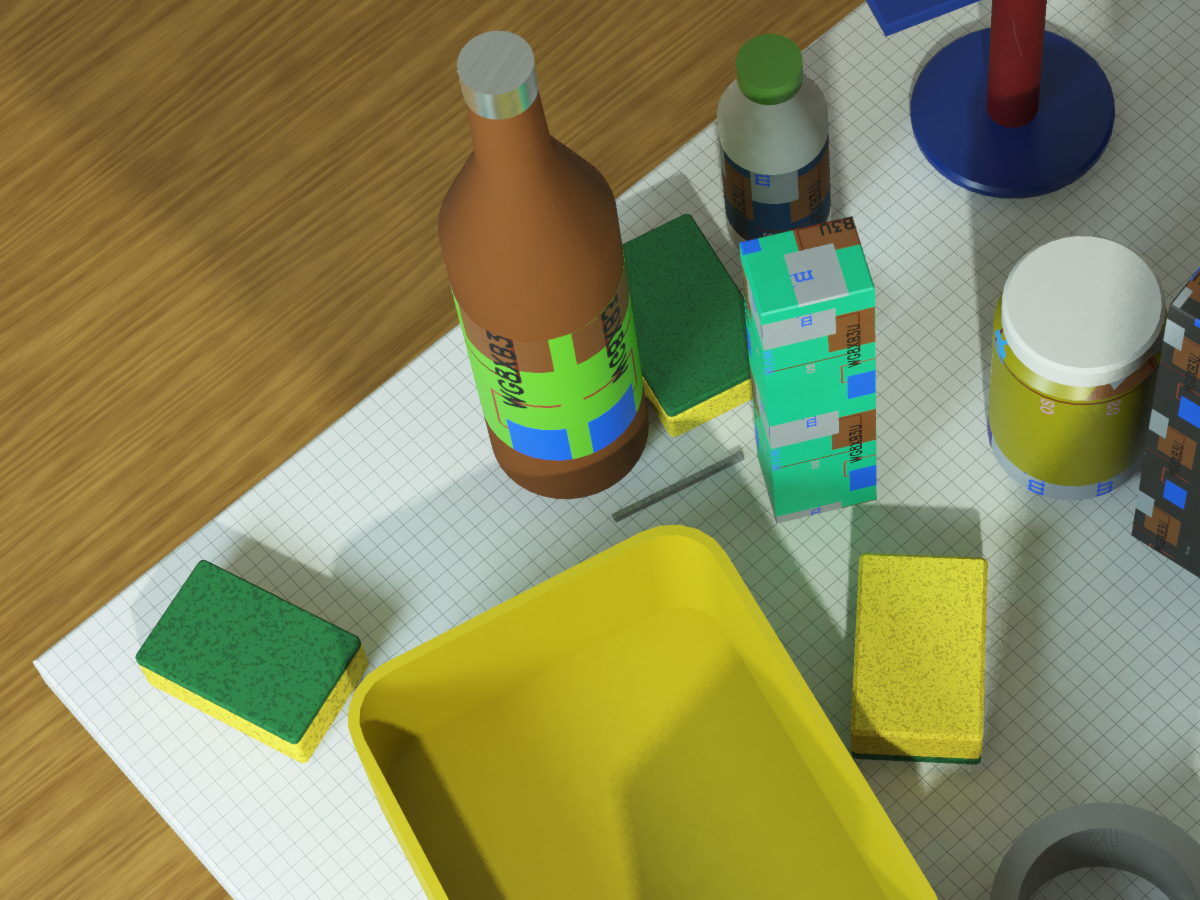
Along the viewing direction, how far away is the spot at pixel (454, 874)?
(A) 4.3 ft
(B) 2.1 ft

A

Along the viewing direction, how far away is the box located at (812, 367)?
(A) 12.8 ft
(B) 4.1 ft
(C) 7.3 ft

B

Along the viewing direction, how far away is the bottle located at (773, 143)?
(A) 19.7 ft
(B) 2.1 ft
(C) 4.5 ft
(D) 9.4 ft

C

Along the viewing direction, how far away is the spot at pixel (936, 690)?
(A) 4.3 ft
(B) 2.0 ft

A

